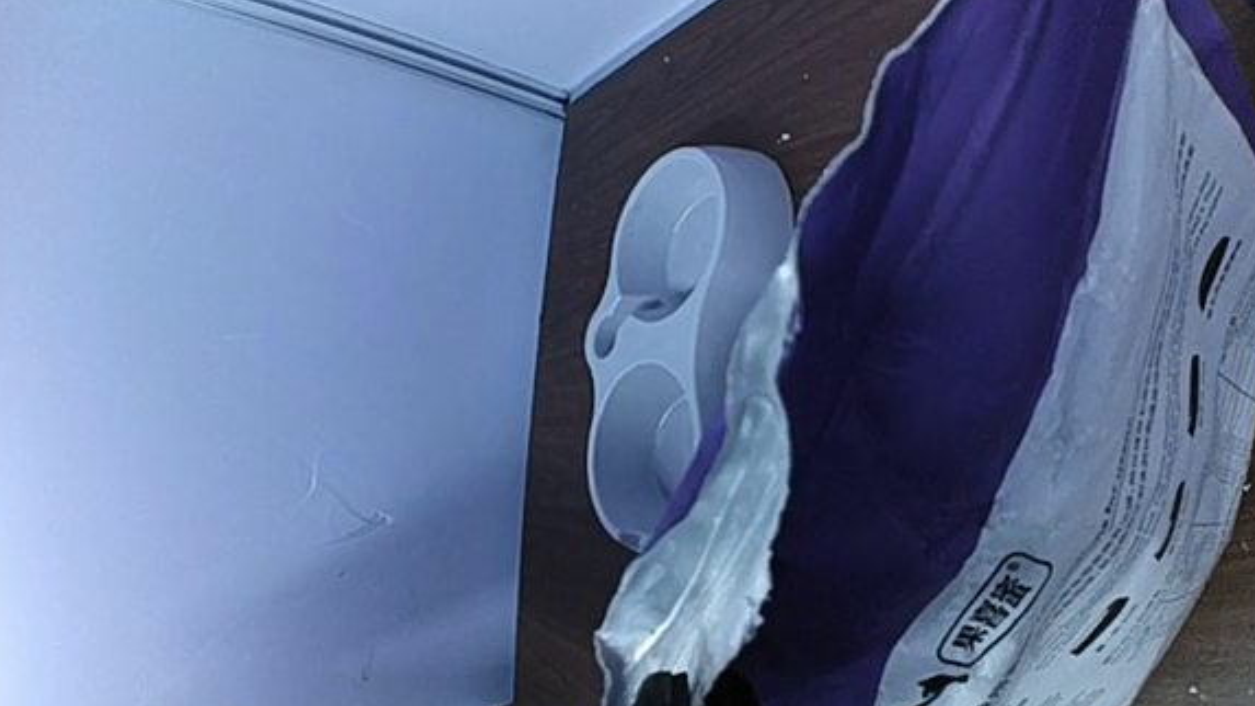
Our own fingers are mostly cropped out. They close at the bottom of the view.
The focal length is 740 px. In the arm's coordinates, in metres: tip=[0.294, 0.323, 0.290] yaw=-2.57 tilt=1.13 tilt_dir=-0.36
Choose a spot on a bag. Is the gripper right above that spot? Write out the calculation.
Bag: at (949, 518)
Where the gripper would land: (799, 687)
Gap right in the image ≈ 0.015 m
Gap up in the image ≈ 0.026 m
Image right, in the arm's axes = (cos(yaw), sin(yaw)) = (cos(-2.57), sin(-2.57)) = (-0.841, -0.541)
Image up, in the arm's axes = (-sin(yaw), cos(yaw)) = (0.541, -0.841)
Move = gap right · image right + gap up · image up = 0.015 · (-0.841, -0.541) + 0.026 · (0.541, -0.841) = (0.001, -0.030) m
New position = tip + move = (0.294, 0.323) + (0.001, -0.030) = (0.295, 0.293) m
Length of the move = √(0.001² + (-0.030)²) = 0.030 m
Lined up (within 0.02 m)? 0.030 ≥ 0.02, so no
